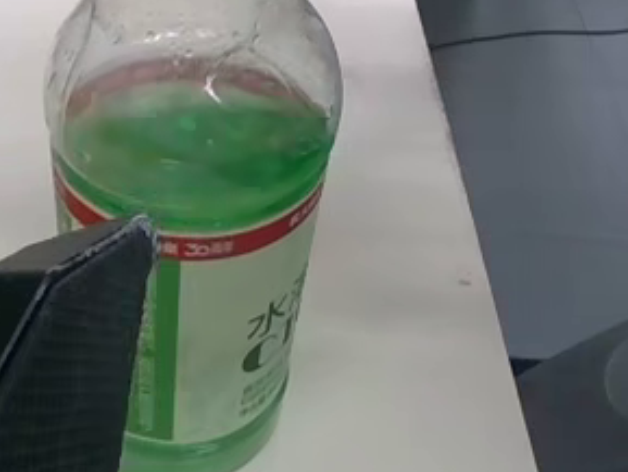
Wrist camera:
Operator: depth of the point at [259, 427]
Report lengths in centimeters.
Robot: 24.3
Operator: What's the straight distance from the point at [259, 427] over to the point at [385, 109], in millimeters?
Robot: 172
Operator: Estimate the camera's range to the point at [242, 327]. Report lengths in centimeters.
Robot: 19.9
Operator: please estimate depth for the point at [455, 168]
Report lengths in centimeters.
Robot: 34.8
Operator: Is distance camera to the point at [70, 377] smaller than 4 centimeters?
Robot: No.
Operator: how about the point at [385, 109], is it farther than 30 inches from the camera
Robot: No.
